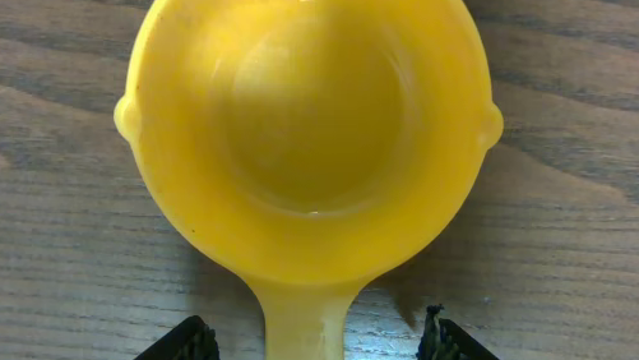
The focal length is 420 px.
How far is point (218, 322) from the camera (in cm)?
11.1
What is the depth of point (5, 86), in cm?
10.5
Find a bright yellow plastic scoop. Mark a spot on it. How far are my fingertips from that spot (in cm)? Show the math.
Where the fingertips would meet: at (317, 345), depth ≈ 9.5 cm
Bright yellow plastic scoop: at (306, 110), depth ≈ 10.1 cm
Forward = object depth - fingertip depth = 10.1 - 9.5 = 0.6 cm
Right of the fingertips ≈ -0.3 cm
Down from the fingertips ≈ -5.5 cm
Distance = √(forward² + right² + down²) = √(0.6² + (-0.3)² + (-5.5)²) = 5.5 cm
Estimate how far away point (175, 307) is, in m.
0.110
